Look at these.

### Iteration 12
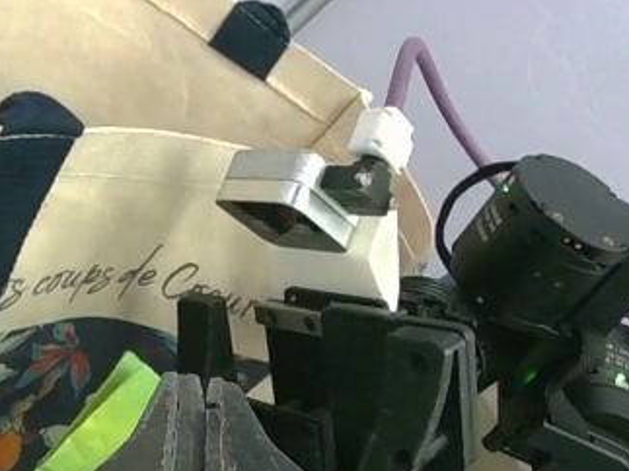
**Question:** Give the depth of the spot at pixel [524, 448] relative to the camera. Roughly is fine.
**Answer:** 34 centimeters


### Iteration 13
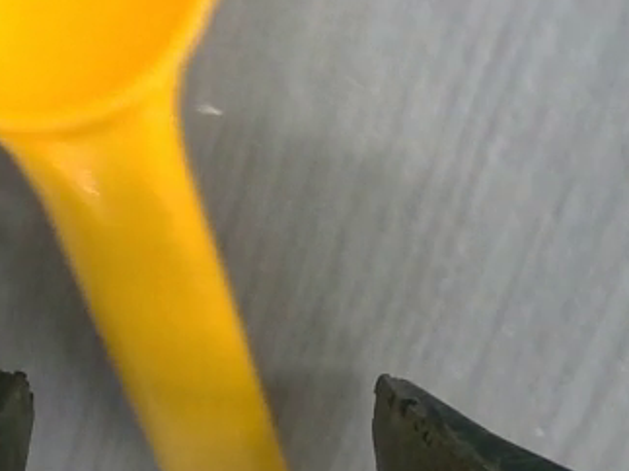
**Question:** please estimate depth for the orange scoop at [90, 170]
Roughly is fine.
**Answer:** 11 centimeters

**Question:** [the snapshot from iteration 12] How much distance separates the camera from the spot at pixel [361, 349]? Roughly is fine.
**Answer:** 28 centimeters

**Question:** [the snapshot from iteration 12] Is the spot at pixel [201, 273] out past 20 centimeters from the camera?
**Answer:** yep

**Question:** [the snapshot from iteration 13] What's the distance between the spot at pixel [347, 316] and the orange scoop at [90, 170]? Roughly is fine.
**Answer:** 7 centimeters

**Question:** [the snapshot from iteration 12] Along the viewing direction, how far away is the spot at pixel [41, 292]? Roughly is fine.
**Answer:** 30 centimeters

